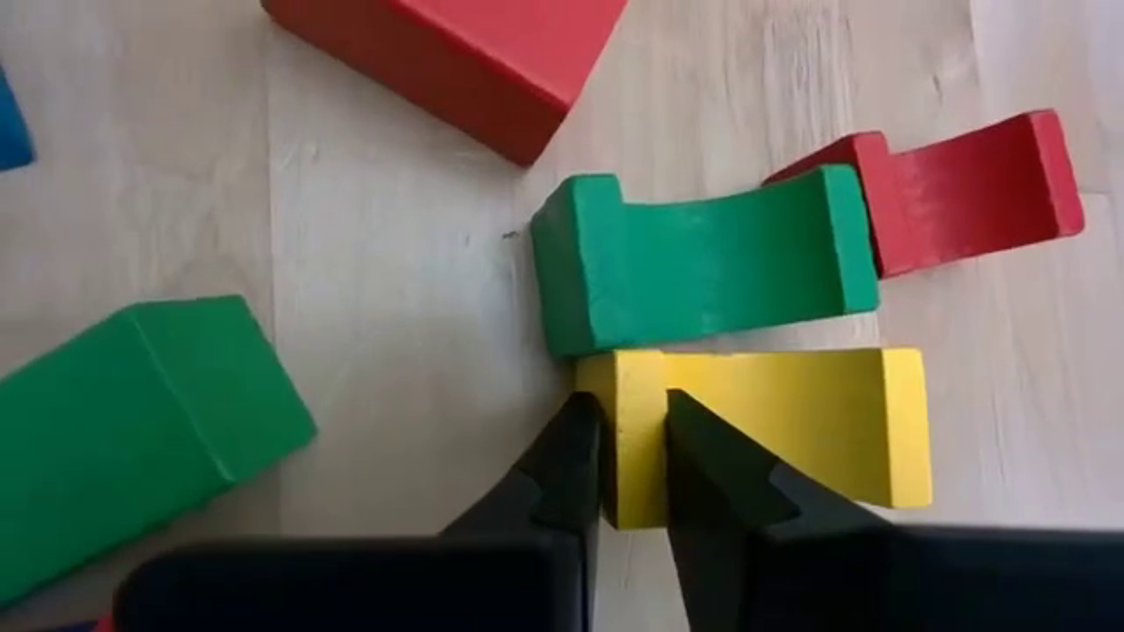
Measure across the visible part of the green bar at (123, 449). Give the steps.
True size ~ 2.9 cm
Endpoints: (67, 342), (161, 522)
Size in the image = sqrt((161 - 67)**2 + (522 - 342)**2) = 203 px
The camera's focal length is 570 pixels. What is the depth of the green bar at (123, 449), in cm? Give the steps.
Depth = focal length * true size / size in the image = 570 * 2.9 / 203 = 8.1 cm
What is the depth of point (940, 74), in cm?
15.9
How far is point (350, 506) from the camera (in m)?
0.105
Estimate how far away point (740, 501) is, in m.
0.064
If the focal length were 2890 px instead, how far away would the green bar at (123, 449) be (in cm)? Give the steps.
Depth = focal length * true size / size in the image = 2890 * 2.9 / 203 = 41.3 cm
